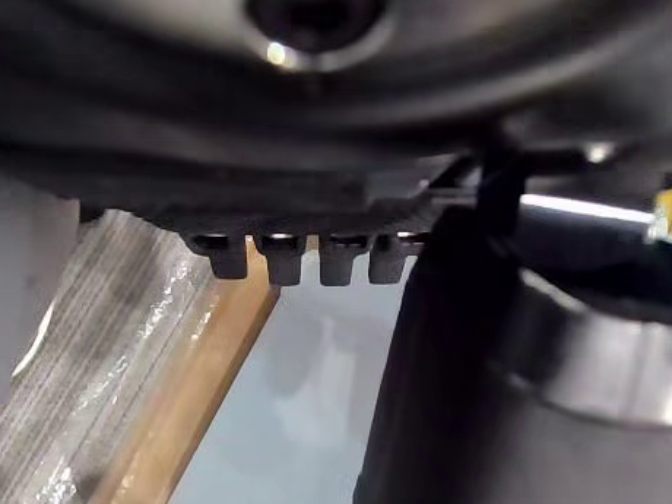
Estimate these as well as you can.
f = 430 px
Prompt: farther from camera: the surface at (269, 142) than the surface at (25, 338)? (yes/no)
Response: No.

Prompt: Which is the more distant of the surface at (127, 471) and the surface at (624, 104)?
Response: surface at (127, 471)

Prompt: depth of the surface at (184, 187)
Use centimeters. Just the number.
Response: 6.1

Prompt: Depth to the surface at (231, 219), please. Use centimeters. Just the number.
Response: 7.8

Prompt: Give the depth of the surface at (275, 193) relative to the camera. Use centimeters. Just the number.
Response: 6.4

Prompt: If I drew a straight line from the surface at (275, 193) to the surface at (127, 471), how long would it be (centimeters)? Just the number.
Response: 76.0

